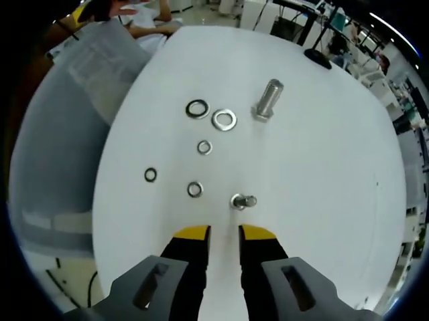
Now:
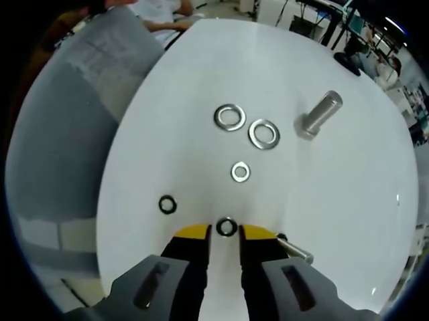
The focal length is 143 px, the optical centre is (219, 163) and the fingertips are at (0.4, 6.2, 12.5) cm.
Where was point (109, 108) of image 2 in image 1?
[100, 111]
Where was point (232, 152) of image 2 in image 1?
[199, 134]
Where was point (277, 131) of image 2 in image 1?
[235, 116]
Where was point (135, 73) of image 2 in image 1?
[125, 80]
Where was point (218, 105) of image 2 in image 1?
[189, 100]
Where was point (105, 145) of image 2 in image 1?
[98, 146]
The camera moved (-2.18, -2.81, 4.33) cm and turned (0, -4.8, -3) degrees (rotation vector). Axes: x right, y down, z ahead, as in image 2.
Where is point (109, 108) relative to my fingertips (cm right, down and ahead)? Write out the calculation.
Match in image 1: (100, 111)
Lens distortion: too large to triangulate
Depth by eye ≈ 15.6 cm
Right of the camera ≈ -16.6 cm
Down from the camera ≈ -8.4 cm
From the fingertips = (right, down, depth) - fingertips = (-16.6, -8.4, 15.6) - (0.4, 6.2, 12.5) = (-17.0, -14.6, 3.1) cm
Between the fingers? no
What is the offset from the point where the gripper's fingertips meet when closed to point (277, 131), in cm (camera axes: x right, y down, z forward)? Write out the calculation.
Match in image 1: (235, 116)
Lens distortion: too large to triangulate
Depth by eye ≈ 14.5 cm
Right of the camera ≈ 6.4 cm
Down from the camera ≈ -3.6 cm
From the fingertips = (right, down, depth) - fingertips = (6.4, -3.6, 14.5) - (0.4, 6.2, 12.5) = (6.0, -9.8, 2.0) cm
Between the fingers? no
